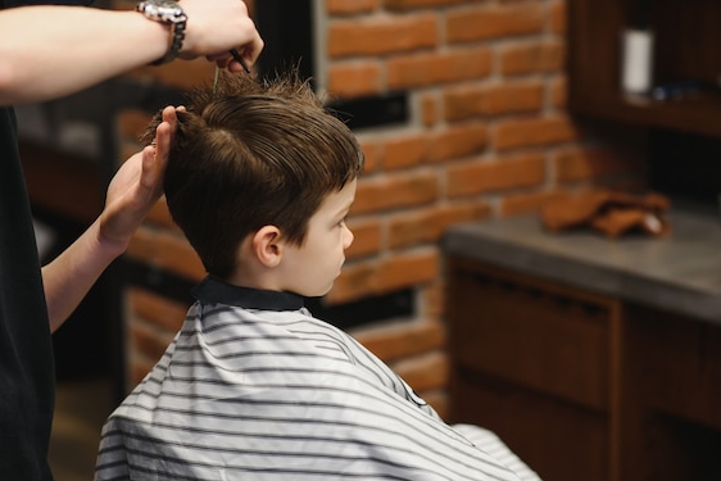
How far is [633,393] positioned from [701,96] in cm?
77

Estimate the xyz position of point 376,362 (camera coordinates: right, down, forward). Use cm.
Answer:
(2, 16, 170)

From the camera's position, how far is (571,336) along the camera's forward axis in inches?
115

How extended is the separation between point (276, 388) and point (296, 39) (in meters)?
1.37

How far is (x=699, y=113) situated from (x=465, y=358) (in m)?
0.81

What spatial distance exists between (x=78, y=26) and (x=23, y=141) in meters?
2.84

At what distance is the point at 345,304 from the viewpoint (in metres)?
2.99

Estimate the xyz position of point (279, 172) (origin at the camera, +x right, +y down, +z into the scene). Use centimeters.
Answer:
(-10, -8, 154)

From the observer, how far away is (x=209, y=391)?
158cm

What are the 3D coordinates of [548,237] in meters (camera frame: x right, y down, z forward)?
(0.44, -0.01, 3.03)

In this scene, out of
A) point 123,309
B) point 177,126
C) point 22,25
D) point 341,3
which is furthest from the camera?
point 123,309

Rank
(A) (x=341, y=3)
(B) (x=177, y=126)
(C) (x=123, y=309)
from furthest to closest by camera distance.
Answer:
(C) (x=123, y=309), (A) (x=341, y=3), (B) (x=177, y=126)

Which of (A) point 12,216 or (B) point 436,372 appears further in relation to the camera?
(B) point 436,372

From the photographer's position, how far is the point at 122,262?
3430 millimetres

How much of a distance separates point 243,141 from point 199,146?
0.05 m

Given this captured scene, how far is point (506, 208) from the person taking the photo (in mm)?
3245

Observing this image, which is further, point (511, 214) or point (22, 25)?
point (511, 214)

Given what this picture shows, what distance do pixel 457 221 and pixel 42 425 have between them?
1794 mm

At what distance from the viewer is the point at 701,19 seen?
320 cm

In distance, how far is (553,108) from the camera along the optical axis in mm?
3283

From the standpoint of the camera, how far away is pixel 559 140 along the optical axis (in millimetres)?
3310

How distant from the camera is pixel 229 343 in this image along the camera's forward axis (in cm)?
160

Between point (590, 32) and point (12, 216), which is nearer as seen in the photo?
point (12, 216)
